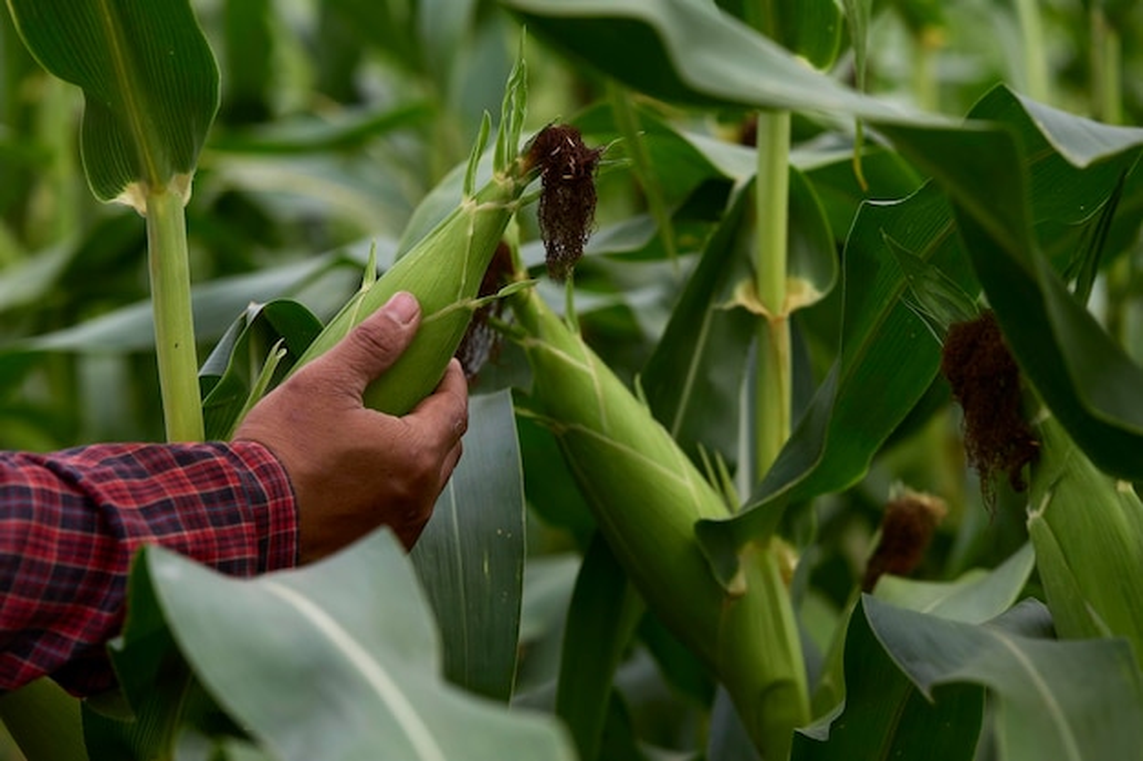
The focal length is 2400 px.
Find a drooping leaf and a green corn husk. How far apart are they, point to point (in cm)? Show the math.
Drooping leaf: pixel (477, 555), depth ≈ 114.6 cm
Green corn husk: pixel (444, 267), depth ≈ 104.7 cm
Offset across the image ≈ 13.4 cm
Depth offset = 114.6 - 104.7 = 9.9 cm
Total distance = √(offset across the image² + depth offset²) = √(13.4² + 9.9²) = 16.7 cm
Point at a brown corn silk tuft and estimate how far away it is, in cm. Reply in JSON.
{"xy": [988, 402], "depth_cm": 100.7}
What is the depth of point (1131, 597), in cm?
100.6
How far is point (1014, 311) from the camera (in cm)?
94.1
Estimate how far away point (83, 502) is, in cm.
97.0
